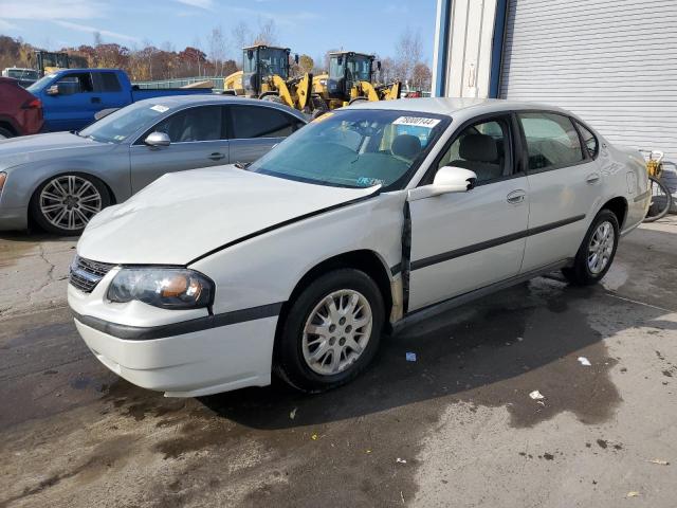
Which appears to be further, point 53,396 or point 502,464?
point 53,396

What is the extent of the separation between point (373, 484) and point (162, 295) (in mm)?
1284

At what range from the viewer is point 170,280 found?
100 inches

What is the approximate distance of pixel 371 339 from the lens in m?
3.30

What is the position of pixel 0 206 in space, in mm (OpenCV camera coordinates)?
(-3563, -496, 5832)

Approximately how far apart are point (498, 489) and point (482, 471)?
130 mm

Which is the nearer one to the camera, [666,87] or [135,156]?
[135,156]

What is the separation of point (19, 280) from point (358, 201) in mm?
3547

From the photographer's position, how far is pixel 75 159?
6.15 metres

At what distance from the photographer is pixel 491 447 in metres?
2.76

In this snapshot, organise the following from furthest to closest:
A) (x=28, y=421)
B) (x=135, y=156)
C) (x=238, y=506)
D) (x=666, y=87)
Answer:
(x=666, y=87) → (x=135, y=156) → (x=28, y=421) → (x=238, y=506)

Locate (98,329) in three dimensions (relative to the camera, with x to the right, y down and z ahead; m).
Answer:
(-1.16, 0.37, 2.68)

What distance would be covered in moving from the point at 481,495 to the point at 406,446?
448 millimetres

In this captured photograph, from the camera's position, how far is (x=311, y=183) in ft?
11.3

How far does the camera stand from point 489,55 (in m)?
11.1

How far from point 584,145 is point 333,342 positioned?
117 inches

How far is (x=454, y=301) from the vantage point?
3707mm

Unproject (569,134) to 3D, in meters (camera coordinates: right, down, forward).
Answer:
(1.93, -0.99, 4.61)

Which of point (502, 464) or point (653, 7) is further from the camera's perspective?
point (653, 7)

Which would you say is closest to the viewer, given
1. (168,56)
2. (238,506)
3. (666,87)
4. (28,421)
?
(238,506)

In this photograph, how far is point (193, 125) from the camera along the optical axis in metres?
6.73

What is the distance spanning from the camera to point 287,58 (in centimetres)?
2195

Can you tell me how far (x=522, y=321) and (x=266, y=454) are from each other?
2.49 metres
